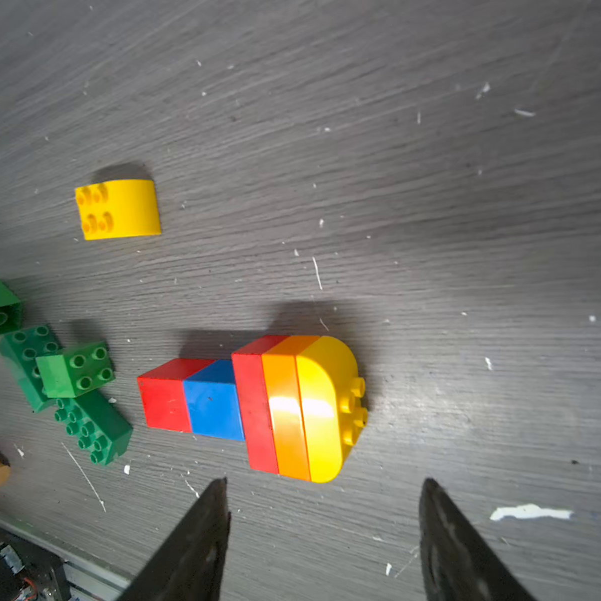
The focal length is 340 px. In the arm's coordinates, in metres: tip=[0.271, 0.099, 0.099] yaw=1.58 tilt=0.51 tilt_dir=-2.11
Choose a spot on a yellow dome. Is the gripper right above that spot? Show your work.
Yellow dome: at (328, 408)
Going straight down, the gripper lands at: (406, 376)
Error right in the image: about -0.026 m
Error up in the image: about -0.004 m
Image right, in the arm's axes = (cos(yaw), sin(yaw)) = (cos(1.58), sin(1.58)) = (-0.009, 1.000)
Image up, in the arm's axes = (-sin(yaw), cos(yaw)) = (-1.000, -0.009)
Move = error right * image right + error up * image up = -0.026 * (-0.009, 1.000) + (-0.004) * (-1.000, -0.009) = (0.004, -0.026) m
Goal = tip + move = (0.271, 0.099) + (0.004, -0.026) = (0.275, 0.073) m
Length of the move = sqrt(0.004^2 + (-0.026)^2) = 0.026 m
Lined up (within 0.02 m)? 0.026 >= 0.02, so no
